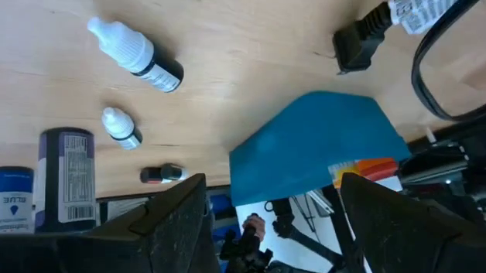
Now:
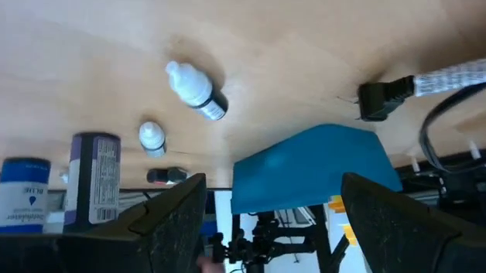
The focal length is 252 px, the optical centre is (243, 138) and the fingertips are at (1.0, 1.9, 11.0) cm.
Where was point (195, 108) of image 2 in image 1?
[138, 76]
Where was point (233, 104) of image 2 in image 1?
[196, 76]
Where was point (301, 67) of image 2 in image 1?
[257, 14]
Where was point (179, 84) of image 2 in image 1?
[107, 44]
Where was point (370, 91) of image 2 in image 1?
[345, 35]
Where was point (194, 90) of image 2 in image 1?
[129, 52]
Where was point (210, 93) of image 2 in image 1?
[153, 55]
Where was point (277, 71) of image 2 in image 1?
[231, 23]
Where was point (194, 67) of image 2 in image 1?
[128, 26]
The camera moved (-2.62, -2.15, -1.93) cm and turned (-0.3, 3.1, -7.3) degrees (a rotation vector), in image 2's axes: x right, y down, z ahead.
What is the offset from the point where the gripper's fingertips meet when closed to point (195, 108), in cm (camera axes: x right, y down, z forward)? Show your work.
Same point in image 1: (138, 76)
Lens distortion: small
Corrected for the turn = (138, 76) rotated by (0.3, -3.1, 7.3) degrees = (131, 59)
Shift in x = 131 - 195 = -64 px
Pixels from centre = 131 - 243 = -112 px
Depth = (focal length * move right - pixels from centre * move ahead) / shift = (252 * (-2.62) - (-112) * (-1.93)) / (-64) = (-660.24 - 216.16) / (-64) = -876.4 / (-64) = 13.7 cm
Right of the camera = (x - centre x) * depth / focal length = (195 - 243) * 13.7 / 252 = -2.6 cm
Down from the camera = (y - centre y) * depth / focal length = (108 - 138) * 13.7 / 252 = -1.6 cm
From the fingertips = (right, down, depth) - fingertips = (-2.6, -1.6, 13.7) - (1.0, 1.9, 11.0) = (-3.6, -3.5, 2.7) cm
Would the fingertips close on that exact spot? no
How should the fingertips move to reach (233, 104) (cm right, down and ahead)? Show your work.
Same point in image 1: (196, 76)
Lens distortion: small
Corrected for the turn = (196, 76) rotated by (0.3, -3.1, 7.3) degrees = (190, 68)
Shift in x = 190 - 233 = -43 px
Pixels from centre = 190 - 243 = -53 px
Depth = (focal length * move right - pixels from centre * move ahead) / shift = (252 * (-2.62) - (-53) * (-1.93)) / (-43) = (-660.24 - 102.29) / (-43) = -762.53 / (-43) = 17.7 cm
Right of the camera = (x - centre x) * depth / focal length = (233 - 243) * 17.7 / 252 = -0.7 cm
Down from the camera = (y - centre y) * depth / focal length = (104 - 138) * 17.7 / 252 = -2.4 cm
From the fingertips = (right, down, depth) - fingertips = (-0.7, -2.4, 17.7) - (1.0, 1.9, 11.0) = (-1.7, -4.3, 6.7) cm
Would the fingertips close on that exact spot? no
